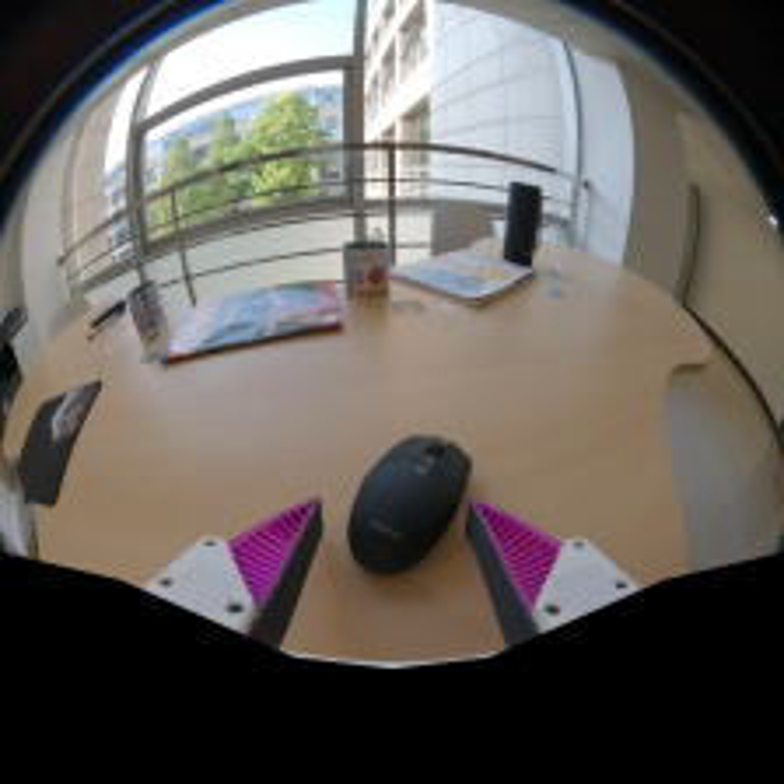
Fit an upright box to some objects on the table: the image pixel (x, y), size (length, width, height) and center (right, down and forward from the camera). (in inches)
- black computer mouse: [411, 495]; [3.9, 2.3, 1.5]; [0.5, 2.9, 7.5] in

